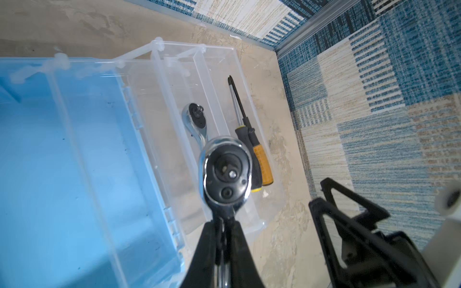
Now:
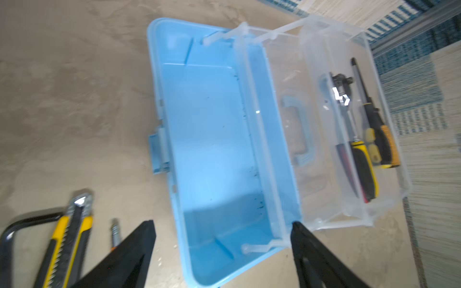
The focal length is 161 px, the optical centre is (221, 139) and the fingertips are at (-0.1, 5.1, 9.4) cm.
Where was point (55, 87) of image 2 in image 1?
out of view
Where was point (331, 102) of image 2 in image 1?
[195, 136]
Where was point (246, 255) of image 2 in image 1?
out of view
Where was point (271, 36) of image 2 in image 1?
[118, 65]
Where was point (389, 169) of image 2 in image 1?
[262, 190]
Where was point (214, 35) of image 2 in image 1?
[24, 71]
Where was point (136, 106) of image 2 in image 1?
out of view
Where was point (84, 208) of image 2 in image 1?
out of view
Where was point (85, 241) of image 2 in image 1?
out of view
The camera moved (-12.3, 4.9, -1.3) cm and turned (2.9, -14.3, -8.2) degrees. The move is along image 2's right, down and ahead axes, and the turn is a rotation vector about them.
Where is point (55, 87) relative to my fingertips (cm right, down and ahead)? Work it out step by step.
Same point in image 1: out of view, so can't triangulate
Depth by eye ≈ 19.2 cm
Right of the camera ≈ -19.9 cm
Down from the camera ≈ -5.8 cm
Offset = (right, down, depth) - fingertips = (-19.9, -5.8, 19.2) - (-0.1, 5.1, 9.4) = (-19.8, -10.9, 9.8) cm
Between the fingers? no
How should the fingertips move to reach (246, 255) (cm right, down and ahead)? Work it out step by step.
Same point in image 1: out of view, so can't triangulate
Depth by eye ≈ 18.1 cm
Right of the camera ≈ 2.8 cm
Down from the camera ≈ 12.2 cm
Offset = (right, down, depth) - fingertips = (2.8, 12.2, 18.1) - (-0.1, 5.1, 9.4) = (2.9, 7.1, 8.7) cm
Between the fingers? no
